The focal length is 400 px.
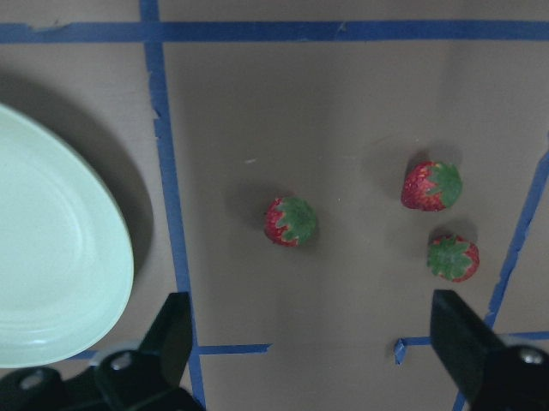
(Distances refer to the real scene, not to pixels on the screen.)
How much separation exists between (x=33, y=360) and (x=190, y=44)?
9.47 inches

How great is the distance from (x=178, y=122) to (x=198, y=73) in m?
0.03

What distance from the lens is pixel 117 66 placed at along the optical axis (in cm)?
21.4

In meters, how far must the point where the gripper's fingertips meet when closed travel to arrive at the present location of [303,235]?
0.08

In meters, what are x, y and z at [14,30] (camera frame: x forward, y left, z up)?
(0.203, 0.136, 0.089)

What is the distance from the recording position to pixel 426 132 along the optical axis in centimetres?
24.1

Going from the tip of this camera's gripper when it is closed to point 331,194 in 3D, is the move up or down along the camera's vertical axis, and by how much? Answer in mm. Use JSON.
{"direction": "up", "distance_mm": 45}

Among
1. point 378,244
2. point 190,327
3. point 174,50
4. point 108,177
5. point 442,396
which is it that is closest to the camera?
point 190,327

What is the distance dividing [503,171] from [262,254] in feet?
0.55

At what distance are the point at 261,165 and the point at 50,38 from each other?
13.0 cm

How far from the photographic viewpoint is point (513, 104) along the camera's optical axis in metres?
0.23

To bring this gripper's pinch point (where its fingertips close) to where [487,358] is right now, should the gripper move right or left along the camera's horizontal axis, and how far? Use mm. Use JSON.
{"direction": "right", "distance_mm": 43}

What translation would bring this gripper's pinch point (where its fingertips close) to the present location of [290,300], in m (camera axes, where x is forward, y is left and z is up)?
(0.140, 0.005, -0.033)

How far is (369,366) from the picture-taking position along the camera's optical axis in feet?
1.11

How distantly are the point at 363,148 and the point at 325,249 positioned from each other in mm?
76

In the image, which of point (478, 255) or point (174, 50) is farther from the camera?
point (478, 255)

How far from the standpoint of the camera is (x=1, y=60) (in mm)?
209

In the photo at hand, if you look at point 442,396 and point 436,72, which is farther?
point 442,396

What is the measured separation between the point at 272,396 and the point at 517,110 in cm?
29.4

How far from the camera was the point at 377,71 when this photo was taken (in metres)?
0.22

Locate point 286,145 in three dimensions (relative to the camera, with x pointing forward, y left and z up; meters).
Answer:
(0.240, -0.003, 0.035)

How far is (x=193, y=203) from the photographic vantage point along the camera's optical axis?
0.26 m

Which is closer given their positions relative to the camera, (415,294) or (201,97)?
(201,97)

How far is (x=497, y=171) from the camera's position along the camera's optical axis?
0.839 feet

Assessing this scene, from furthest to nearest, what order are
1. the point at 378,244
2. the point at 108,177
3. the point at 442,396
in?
the point at 442,396
the point at 378,244
the point at 108,177

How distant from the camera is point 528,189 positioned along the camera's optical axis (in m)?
0.26

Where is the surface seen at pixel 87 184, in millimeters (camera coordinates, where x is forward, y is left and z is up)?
(229, 111, 11)
